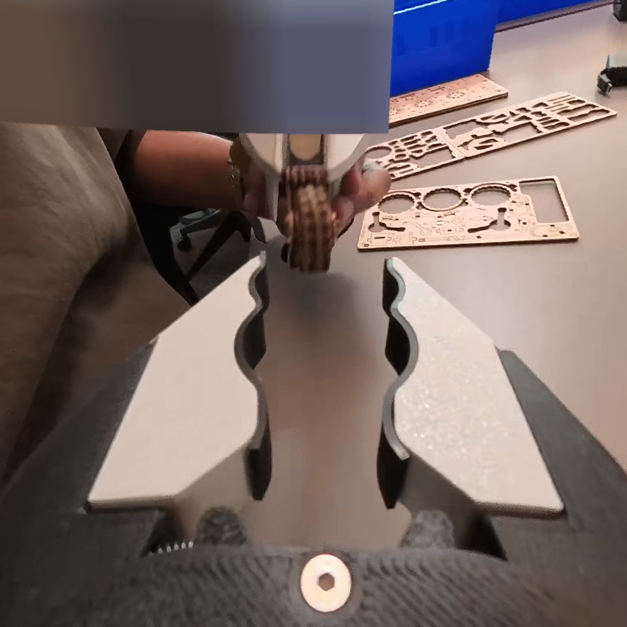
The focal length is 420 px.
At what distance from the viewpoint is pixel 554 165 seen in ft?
1.223

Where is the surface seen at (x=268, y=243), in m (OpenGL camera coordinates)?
(-0.041, 0.067, -0.390)

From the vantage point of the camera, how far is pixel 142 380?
8.5 centimetres

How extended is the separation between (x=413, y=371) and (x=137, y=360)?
0.058 m

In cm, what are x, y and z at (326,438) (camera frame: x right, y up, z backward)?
(0.8, -6.8, -23.2)

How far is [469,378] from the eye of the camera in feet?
0.275

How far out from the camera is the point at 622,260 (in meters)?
0.273

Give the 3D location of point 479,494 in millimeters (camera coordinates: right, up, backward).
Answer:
(26, -28, -64)

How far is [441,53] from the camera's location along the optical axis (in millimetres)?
563

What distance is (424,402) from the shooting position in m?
0.079

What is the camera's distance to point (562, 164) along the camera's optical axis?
1.219ft

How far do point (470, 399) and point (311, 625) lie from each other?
4.7cm

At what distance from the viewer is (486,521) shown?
0.063m

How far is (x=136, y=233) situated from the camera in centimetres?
36.5
